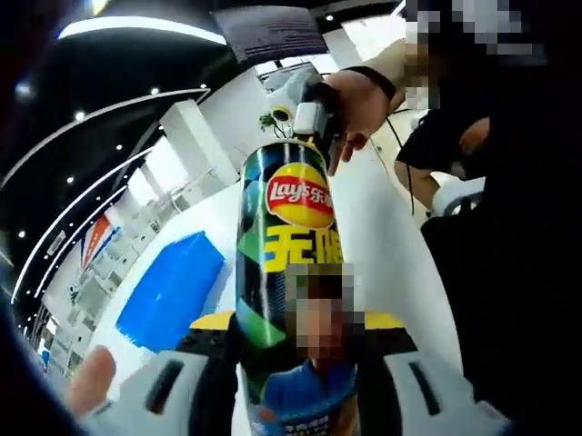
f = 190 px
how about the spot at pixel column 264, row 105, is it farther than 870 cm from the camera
no
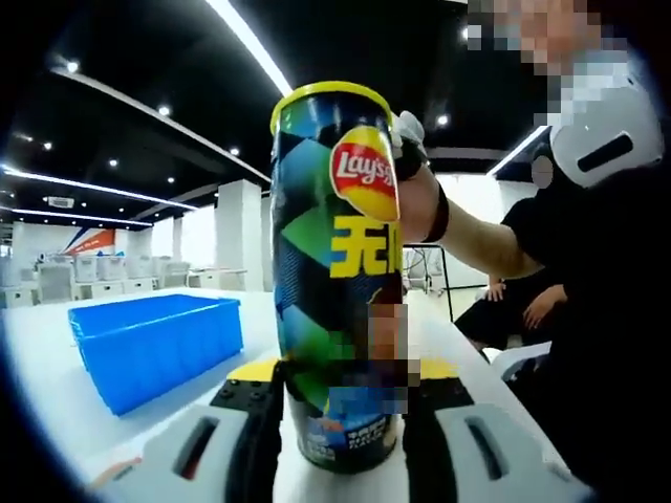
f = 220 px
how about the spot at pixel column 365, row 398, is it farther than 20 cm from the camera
no
